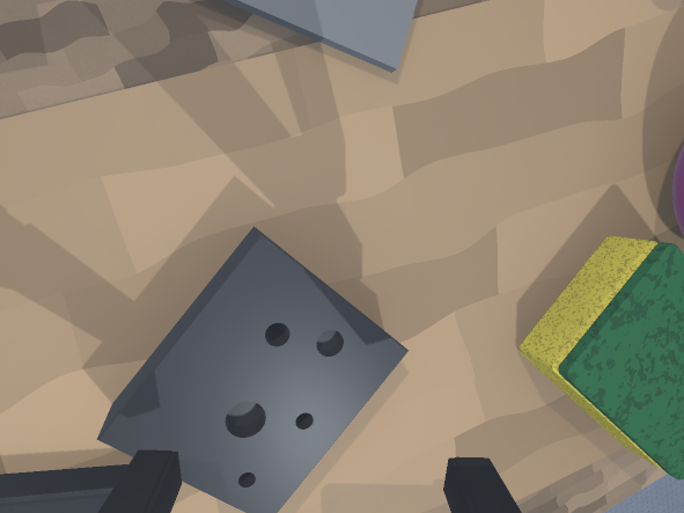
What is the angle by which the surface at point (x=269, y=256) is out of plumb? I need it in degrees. 90
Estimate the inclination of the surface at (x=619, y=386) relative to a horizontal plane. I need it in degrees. 0
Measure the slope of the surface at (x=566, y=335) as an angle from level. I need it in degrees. 89
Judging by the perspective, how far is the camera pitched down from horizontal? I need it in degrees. 69
